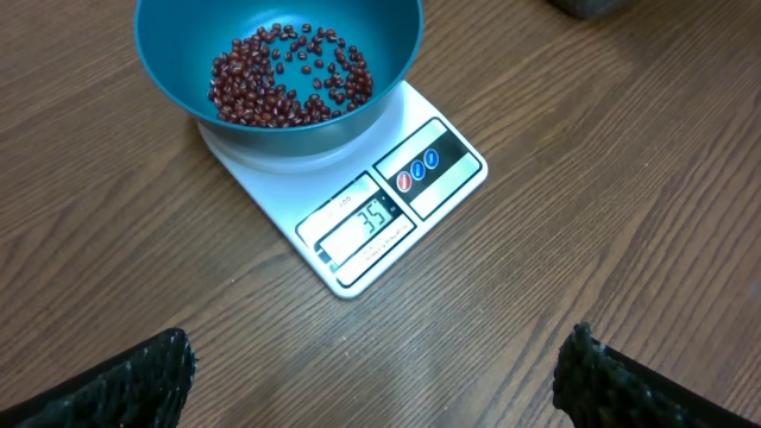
three-part end effector move to the blue bowl at (x=186, y=29) - Left 13 cm, up 7 cm and forward 21 cm
end effector advance needed to reach the white scale at (x=354, y=200) - 18 cm
the white scale at (x=354, y=200) lateral side relative to the gripper - Left
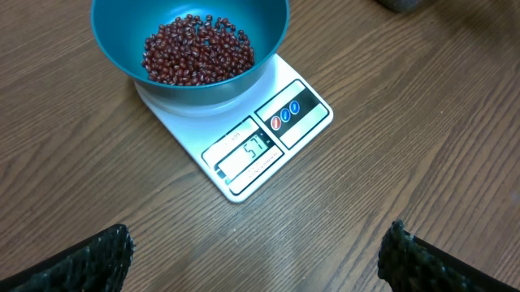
three-part end effector move to the blue bowl at (x=127, y=19) - Left 13 cm, up 7 cm and forward 21 cm
end effector advance needed to reach the white scale at (x=240, y=135) - 18 cm
the white scale at (x=240, y=135) lateral side relative to the gripper - Left
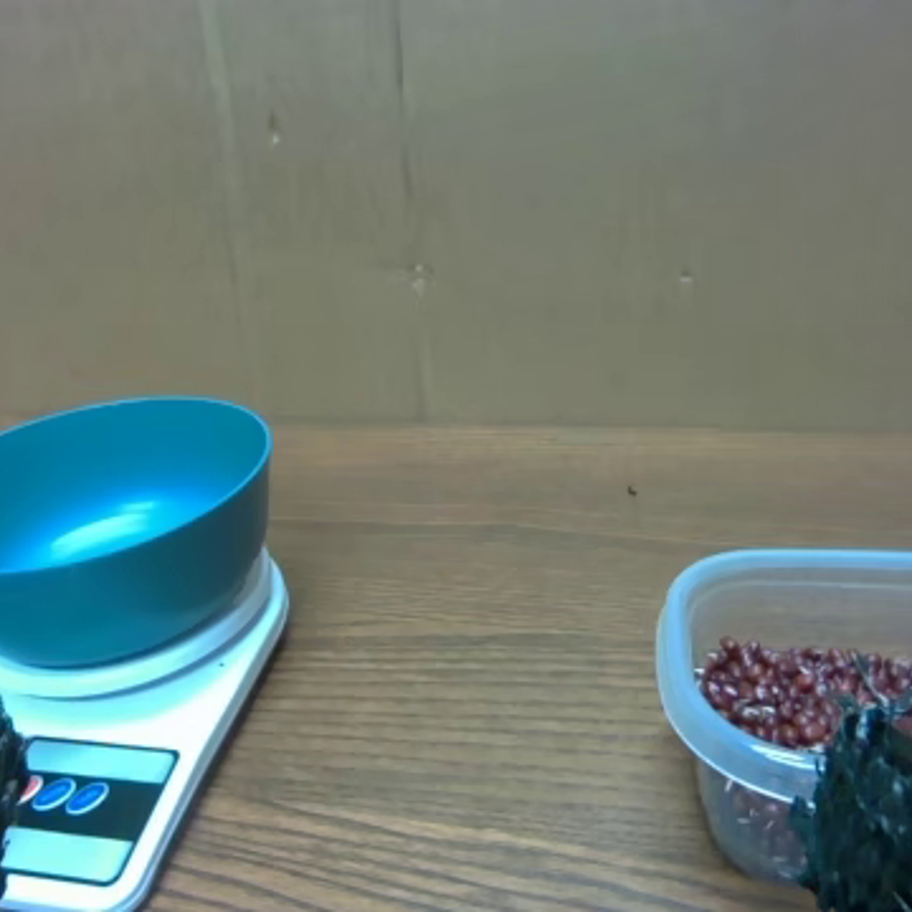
end effector advance needed to reach the blue bowl at (x=77, y=533) - 30 cm
the blue bowl at (x=77, y=533) lateral side relative to the gripper - Left
